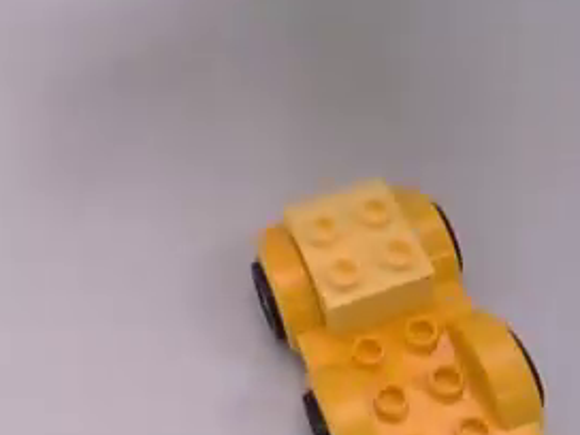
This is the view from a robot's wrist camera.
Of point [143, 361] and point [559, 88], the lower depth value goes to point [143, 361].
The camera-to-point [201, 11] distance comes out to 371mm.
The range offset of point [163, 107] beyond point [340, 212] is 87mm.
